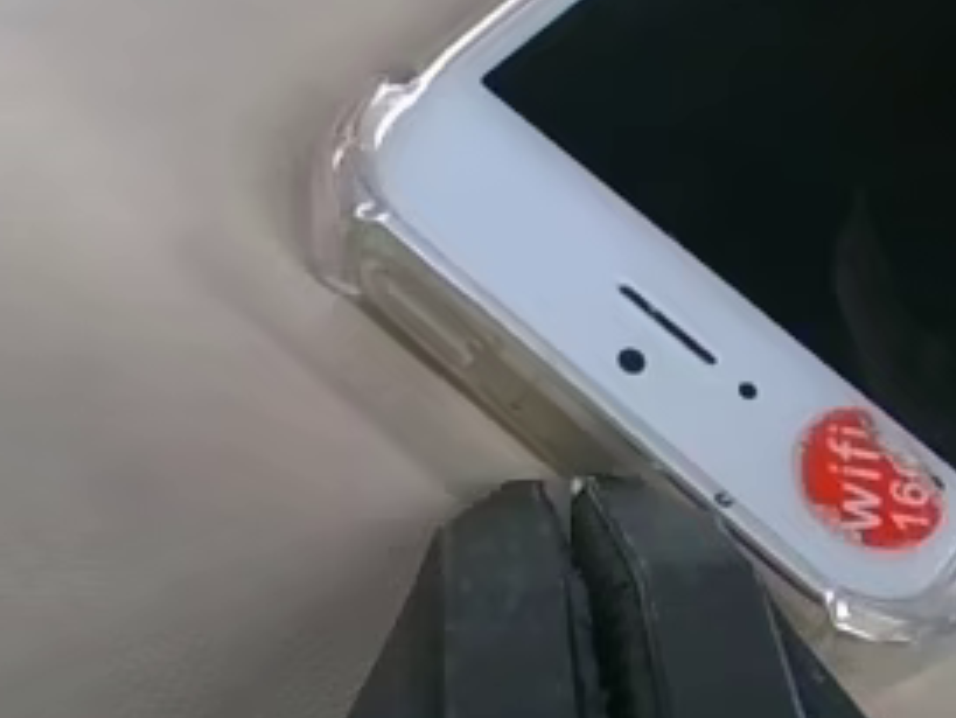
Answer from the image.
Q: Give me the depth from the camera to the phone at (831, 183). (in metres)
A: 0.114
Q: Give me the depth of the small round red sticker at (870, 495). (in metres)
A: 0.104
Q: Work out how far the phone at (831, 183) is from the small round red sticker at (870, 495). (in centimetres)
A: 2.8
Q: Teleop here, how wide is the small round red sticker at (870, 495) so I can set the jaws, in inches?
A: 0.5
